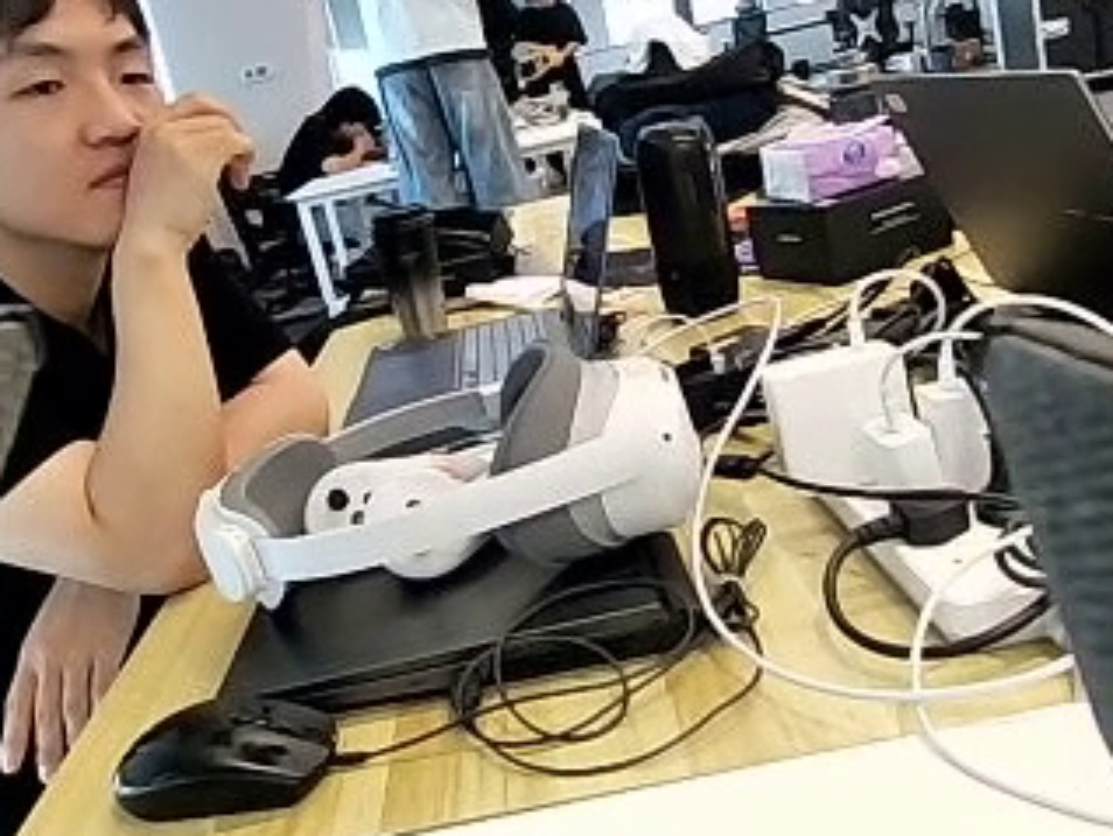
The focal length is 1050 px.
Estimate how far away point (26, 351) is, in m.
0.094
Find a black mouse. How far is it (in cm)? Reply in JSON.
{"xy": [229, 760], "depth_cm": 48.8}
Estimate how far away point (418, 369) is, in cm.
119.8
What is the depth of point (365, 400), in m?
1.119
